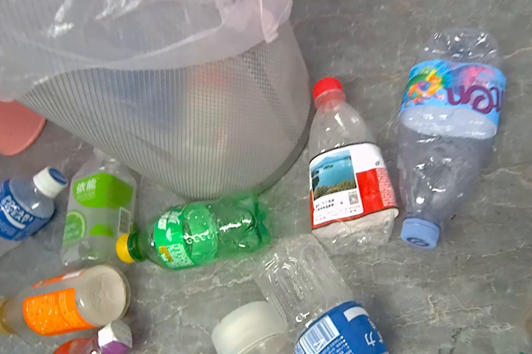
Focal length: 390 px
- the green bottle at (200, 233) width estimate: 5.7cm.
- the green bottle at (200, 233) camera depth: 36.7cm.
